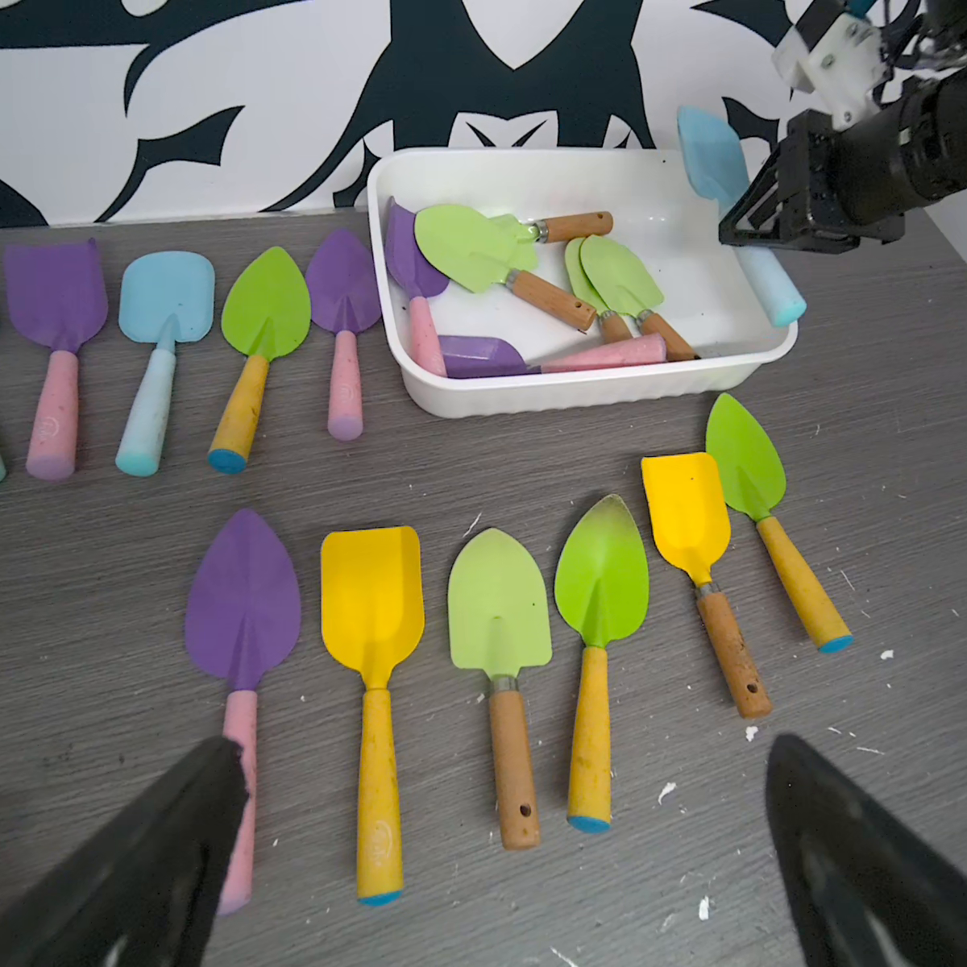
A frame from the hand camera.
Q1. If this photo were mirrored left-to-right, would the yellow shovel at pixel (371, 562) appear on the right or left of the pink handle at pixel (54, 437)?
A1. Left

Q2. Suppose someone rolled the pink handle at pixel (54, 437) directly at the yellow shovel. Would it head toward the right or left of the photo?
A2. Right

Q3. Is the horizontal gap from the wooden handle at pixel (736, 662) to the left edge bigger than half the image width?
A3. Yes

